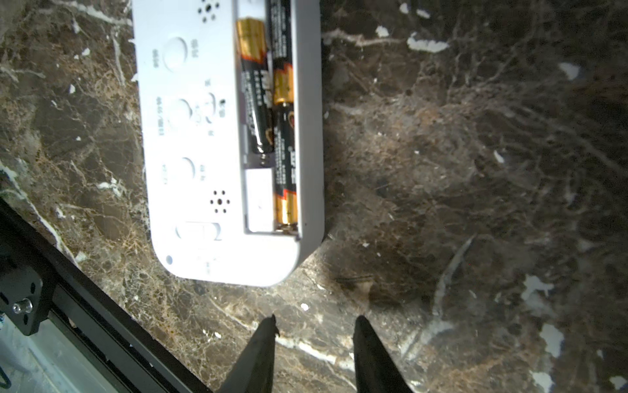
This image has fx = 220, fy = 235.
Operator: Planning a pinch grasp on the battery near column 252, row 29: how wide is it in cm?
Robot: 1 cm
